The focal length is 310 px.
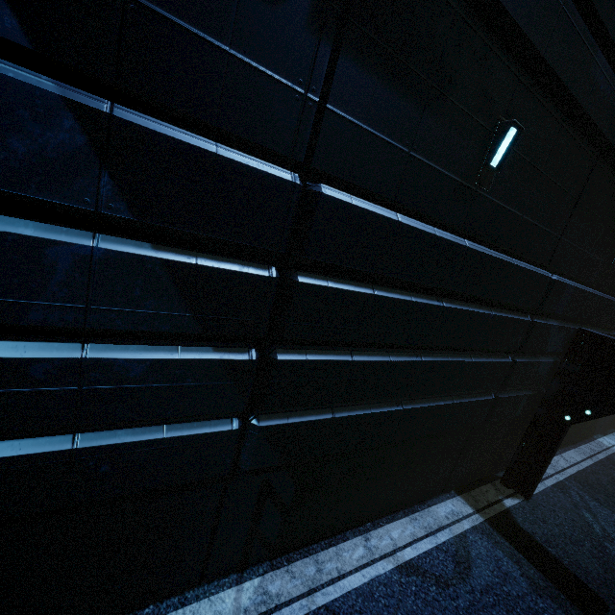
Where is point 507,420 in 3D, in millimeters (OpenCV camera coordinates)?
(5416, 3052, 8312)

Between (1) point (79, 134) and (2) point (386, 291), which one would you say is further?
(2) point (386, 291)

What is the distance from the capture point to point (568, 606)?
5906 millimetres

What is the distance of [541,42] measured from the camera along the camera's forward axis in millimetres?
3885

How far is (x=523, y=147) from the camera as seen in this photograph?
187 inches

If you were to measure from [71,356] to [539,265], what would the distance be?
8.23 meters

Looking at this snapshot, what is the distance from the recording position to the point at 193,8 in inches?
91.6

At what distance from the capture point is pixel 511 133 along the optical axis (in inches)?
168

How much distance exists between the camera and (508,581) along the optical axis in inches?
239

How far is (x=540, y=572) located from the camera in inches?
255

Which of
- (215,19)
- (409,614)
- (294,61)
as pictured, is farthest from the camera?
(409,614)

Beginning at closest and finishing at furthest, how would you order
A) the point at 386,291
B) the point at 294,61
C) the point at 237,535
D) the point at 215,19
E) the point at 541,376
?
the point at 215,19 → the point at 294,61 → the point at 386,291 → the point at 237,535 → the point at 541,376

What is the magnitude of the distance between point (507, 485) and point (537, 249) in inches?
275

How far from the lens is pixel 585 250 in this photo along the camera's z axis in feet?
23.1

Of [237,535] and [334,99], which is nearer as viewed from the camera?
[334,99]

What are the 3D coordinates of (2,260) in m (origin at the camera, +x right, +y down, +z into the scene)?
(-2.12, -0.32, 2.13)

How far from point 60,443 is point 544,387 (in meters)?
10.4

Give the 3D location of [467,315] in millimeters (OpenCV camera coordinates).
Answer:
(2707, 138, 5203)

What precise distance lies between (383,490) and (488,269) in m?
4.77

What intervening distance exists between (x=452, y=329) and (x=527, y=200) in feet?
8.47

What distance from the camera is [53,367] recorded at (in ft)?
8.21

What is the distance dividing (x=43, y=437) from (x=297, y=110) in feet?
12.4
